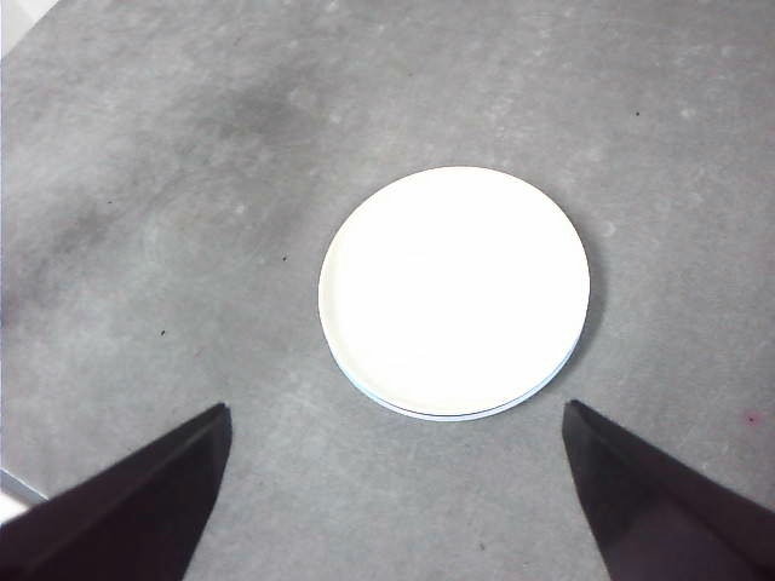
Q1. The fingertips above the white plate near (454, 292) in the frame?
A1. No.

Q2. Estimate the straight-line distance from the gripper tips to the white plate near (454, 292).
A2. Distance is 316 mm.

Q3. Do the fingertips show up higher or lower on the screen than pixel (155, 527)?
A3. In the 2D image, the fingertips appear higher than pixel (155, 527).

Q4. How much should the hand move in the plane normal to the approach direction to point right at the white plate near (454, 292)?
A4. The gripper should go 46 mm right and 88 mm down.

